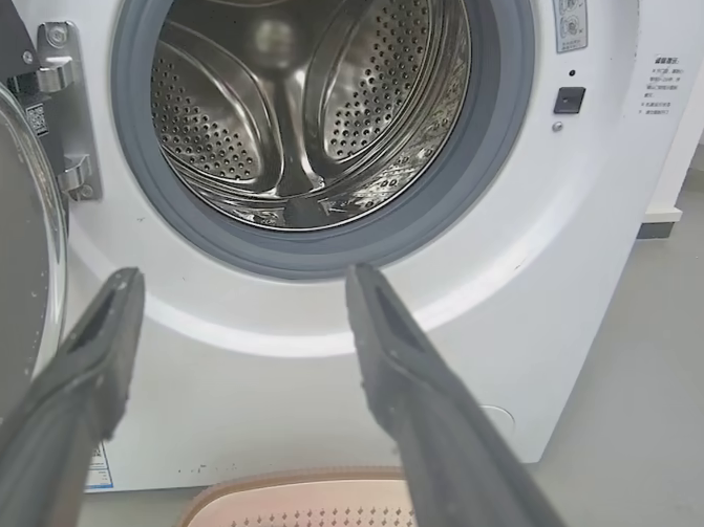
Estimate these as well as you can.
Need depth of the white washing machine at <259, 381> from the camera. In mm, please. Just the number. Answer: 530
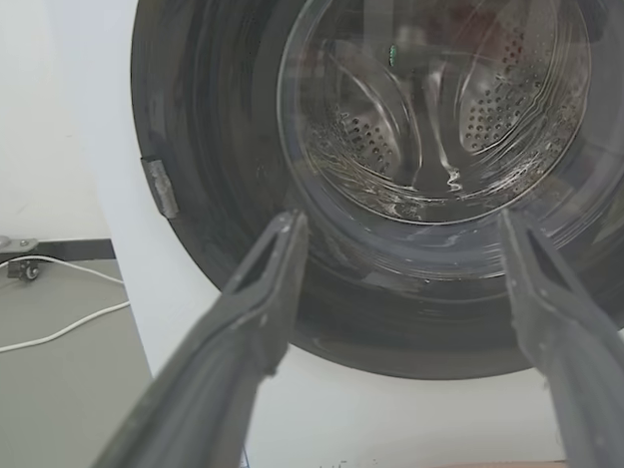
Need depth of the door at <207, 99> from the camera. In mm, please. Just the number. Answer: 365
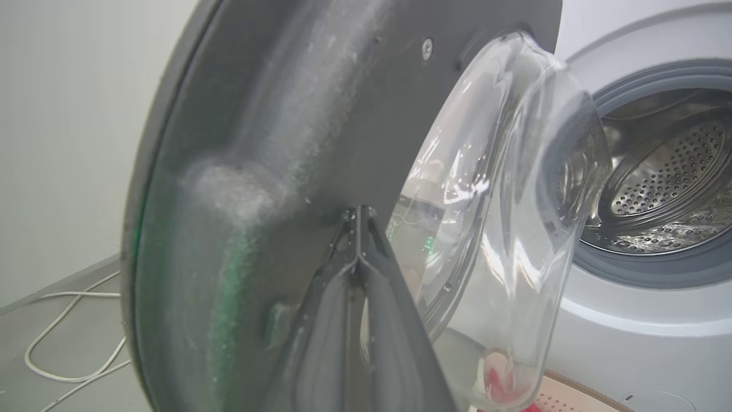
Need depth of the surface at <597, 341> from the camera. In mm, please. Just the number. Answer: 492
